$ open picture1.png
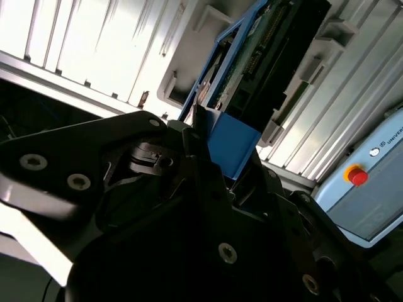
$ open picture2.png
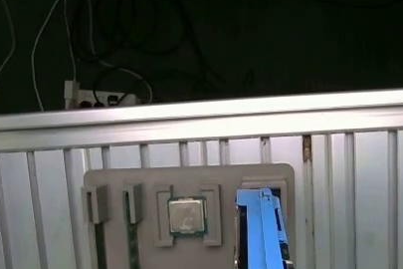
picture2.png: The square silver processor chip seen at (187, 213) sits 37 cm from the camera.
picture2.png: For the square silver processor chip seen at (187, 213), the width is 4 cm.
